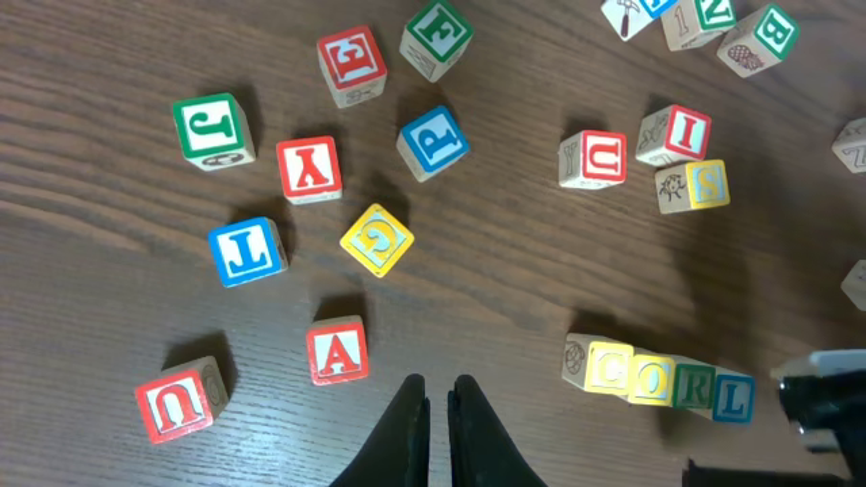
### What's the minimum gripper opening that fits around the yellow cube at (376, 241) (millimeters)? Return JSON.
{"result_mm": 30}

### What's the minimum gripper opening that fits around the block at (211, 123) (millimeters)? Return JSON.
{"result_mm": 33}

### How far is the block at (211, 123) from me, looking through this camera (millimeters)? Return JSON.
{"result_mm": 223}

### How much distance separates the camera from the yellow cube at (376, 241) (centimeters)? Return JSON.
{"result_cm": 23.8}

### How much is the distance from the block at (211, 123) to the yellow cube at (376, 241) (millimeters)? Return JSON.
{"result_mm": 103}

